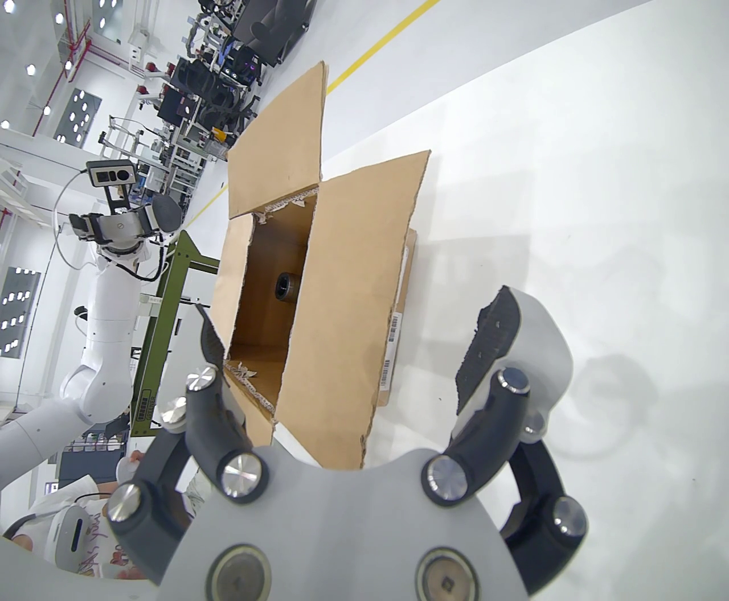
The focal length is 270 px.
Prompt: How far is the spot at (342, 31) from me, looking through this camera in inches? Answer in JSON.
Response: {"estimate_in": 87.0}

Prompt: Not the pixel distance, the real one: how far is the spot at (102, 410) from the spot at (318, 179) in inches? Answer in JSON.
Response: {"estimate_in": 25.5}

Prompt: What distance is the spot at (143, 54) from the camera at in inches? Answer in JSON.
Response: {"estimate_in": 195.8}

